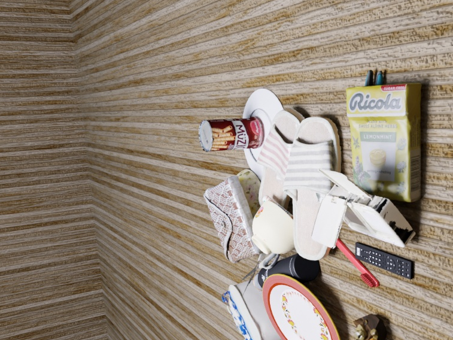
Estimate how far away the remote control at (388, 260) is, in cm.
93.5
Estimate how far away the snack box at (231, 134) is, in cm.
118.9
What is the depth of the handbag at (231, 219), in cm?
123.3
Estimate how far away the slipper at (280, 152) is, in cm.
113.2
